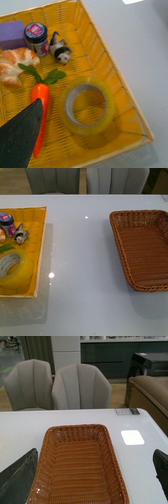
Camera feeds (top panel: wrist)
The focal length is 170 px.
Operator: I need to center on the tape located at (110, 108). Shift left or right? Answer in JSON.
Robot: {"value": "right"}
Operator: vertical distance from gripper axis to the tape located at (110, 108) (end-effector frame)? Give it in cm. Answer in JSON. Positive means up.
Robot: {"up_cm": -13.6}
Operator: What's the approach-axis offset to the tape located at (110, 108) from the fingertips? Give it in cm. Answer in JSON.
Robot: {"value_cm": 14.5}
